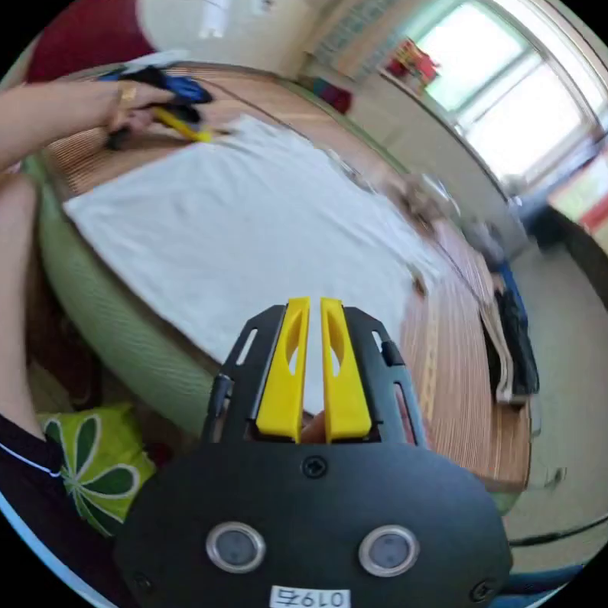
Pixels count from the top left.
[request] What depth would a depth sensor at the camera report for the spot at (223, 263)?
A) 30.9 cm B) 7.0 cm C) 14.7 cm
[reply] A
[request] Does the spot at (449, 387) lie beyond 20 cm of the camera?
A) No B) Yes
[reply] B
[request] Depth of the spot at (450, 222) from the viewer?
A) 65.3 cm B) 136.0 cm C) 94.3 cm
[reply] B
[request] Is the spot at (441, 252) nearer to the camera than the spot at (319, 225), or the other way round?
A) the spot at (441, 252) B) the spot at (319, 225)
[reply] B
[request] camera to the spot at (333, 190) distance pls
A) 54.6 cm B) 26.7 cm
[reply] A
[request] What is the distance between the camera and the spot at (470, 376)?
A) 23.1 cm B) 49.5 cm C) 10.8 cm D) 106.1 cm
[reply] B
